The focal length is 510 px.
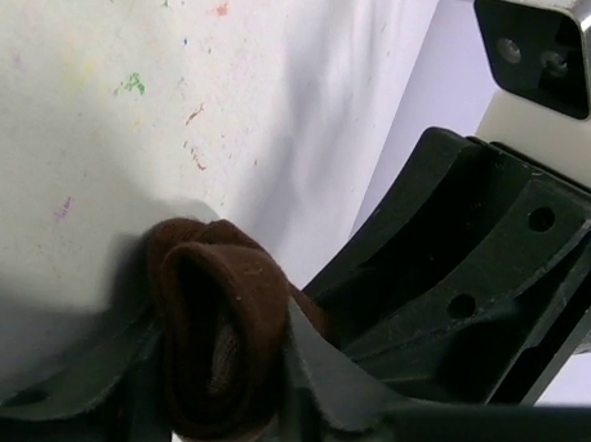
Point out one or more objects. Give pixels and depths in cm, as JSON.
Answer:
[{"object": "folded socks", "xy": [225, 297], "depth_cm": 11.8}]

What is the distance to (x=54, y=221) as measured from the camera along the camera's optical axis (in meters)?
0.09

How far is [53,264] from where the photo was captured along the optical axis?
0.316 ft

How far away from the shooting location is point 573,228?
0.14 metres

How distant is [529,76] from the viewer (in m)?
0.18

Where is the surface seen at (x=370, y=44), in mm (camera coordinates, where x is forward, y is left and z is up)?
(341, -49, 115)

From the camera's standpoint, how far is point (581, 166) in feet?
0.55

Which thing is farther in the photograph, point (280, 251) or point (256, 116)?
point (280, 251)

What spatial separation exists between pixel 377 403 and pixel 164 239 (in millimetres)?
77

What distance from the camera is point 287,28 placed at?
0.18m

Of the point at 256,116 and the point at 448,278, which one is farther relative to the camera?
the point at 256,116

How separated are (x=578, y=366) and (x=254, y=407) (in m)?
0.59

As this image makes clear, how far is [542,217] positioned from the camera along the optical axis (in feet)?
0.50

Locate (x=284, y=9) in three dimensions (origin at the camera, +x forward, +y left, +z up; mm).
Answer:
(172, 4, 71)

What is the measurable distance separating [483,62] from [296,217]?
524 mm

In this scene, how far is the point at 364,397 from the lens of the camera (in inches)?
2.97

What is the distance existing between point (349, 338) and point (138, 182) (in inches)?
4.10

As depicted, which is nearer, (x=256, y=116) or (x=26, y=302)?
(x=26, y=302)
